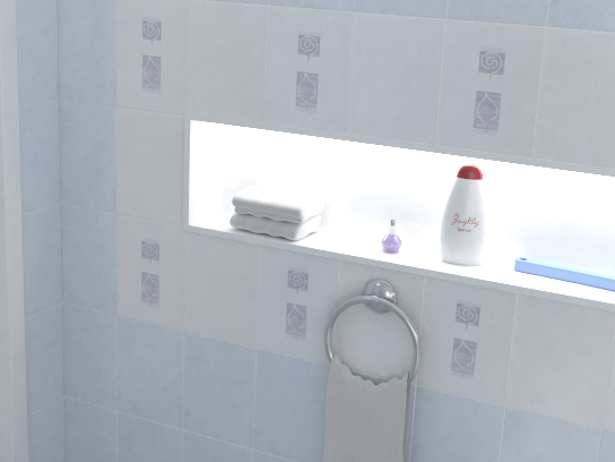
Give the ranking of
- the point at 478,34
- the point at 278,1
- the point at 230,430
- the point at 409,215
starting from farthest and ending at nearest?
the point at 230,430 > the point at 409,215 > the point at 278,1 > the point at 478,34

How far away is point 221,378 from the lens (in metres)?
3.07

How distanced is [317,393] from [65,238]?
97 cm

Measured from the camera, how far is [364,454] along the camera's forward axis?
112 inches

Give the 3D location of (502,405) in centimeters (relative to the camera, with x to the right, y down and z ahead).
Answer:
(52, 47, 268)

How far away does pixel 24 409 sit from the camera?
125 inches

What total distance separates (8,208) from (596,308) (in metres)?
1.69

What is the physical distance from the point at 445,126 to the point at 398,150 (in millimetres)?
298

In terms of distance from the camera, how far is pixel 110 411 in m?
3.30

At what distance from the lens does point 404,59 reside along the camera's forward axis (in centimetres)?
259

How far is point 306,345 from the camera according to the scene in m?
2.91

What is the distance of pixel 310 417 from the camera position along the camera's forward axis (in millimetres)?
2962

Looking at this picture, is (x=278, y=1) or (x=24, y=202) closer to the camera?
(x=278, y=1)

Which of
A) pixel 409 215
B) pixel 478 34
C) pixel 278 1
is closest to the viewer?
pixel 478 34

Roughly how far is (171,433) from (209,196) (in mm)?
772

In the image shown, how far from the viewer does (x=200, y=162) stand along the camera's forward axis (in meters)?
3.00

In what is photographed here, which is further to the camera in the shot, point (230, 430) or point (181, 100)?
point (230, 430)

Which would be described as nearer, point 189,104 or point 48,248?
point 189,104

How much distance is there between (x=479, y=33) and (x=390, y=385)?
0.97 m

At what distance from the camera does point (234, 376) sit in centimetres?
305

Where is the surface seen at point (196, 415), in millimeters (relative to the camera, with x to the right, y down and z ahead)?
(-349, 575, 3148)

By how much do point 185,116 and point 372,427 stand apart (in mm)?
1035

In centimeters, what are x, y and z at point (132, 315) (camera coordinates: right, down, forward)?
(-55, 27, 317)
